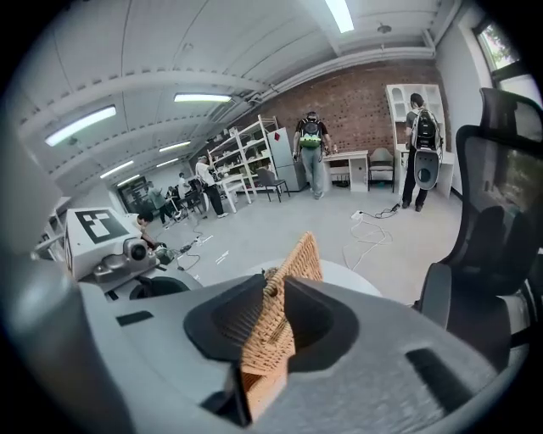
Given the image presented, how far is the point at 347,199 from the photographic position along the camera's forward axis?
2076 mm

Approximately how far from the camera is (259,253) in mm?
1511

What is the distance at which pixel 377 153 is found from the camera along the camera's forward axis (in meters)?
1.96

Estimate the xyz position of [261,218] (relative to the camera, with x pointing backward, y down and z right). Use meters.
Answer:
(-2.342, 0.082, -0.208)

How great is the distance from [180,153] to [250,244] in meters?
6.39

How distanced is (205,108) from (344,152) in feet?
12.68

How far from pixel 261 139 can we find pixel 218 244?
2556 millimetres

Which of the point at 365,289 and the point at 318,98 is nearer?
the point at 365,289

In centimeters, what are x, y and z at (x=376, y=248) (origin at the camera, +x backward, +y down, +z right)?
(-103.5, 34.6, 101.9)

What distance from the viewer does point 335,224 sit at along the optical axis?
158.5cm

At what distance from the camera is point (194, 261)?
1.62m

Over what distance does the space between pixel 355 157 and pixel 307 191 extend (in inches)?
51.68

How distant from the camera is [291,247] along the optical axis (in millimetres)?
1451

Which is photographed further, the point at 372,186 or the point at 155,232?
the point at 155,232

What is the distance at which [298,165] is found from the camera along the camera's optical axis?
9.591ft

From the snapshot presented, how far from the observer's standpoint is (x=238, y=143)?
329.0 cm

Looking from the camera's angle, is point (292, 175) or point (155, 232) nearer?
point (292, 175)

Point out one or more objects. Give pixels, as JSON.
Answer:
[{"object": "lid", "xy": [305, 258]}]
